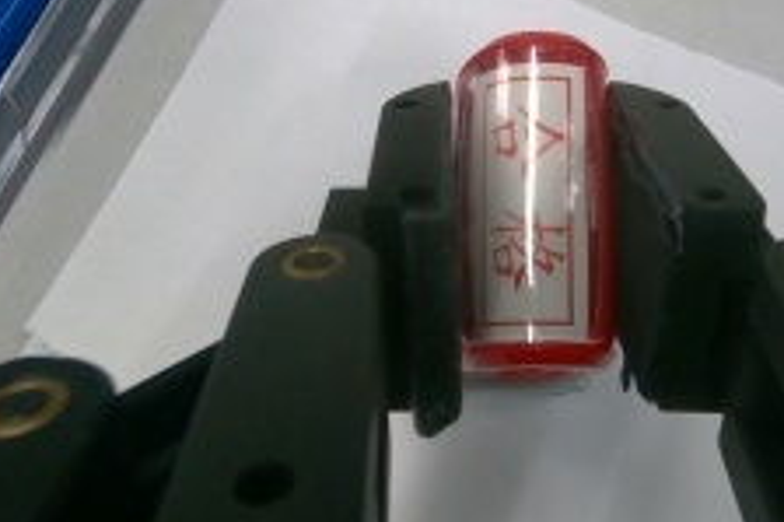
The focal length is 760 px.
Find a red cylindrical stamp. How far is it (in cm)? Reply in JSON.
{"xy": [533, 208], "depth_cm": 10.1}
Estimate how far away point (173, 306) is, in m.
0.131
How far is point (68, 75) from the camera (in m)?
0.140
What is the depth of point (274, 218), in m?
0.135
